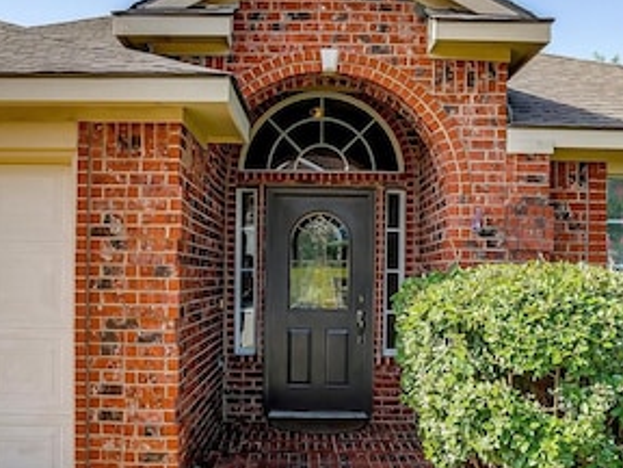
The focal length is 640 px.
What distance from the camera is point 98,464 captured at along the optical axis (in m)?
4.50

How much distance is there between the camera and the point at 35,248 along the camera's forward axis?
4856mm

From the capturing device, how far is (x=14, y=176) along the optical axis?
4914 mm

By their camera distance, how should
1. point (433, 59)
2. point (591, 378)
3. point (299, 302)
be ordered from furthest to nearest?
point (299, 302) > point (433, 59) > point (591, 378)

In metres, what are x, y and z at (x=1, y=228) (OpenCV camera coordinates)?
(-2.30, -0.03, 4.89)

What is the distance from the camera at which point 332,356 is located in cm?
696

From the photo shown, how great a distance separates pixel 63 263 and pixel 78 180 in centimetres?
63

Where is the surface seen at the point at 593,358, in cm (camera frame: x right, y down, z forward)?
(149, 66, 328)

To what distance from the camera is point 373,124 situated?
704 centimetres

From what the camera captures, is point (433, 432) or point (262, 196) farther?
point (262, 196)

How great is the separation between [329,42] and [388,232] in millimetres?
2134

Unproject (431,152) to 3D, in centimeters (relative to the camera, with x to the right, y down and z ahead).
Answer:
(113, -75, 604)

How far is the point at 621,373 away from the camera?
3.26 m

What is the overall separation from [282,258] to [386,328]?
1.37m

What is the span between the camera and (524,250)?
5.74m

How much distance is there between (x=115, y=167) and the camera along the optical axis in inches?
185

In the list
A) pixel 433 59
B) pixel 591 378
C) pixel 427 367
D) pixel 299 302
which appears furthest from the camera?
pixel 299 302

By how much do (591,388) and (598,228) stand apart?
3384 mm

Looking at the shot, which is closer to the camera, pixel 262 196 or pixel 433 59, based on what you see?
pixel 433 59

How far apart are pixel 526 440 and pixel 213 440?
3555 millimetres

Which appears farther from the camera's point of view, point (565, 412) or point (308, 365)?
point (308, 365)

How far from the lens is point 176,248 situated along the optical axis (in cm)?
468

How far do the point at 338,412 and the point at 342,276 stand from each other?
4.90 ft
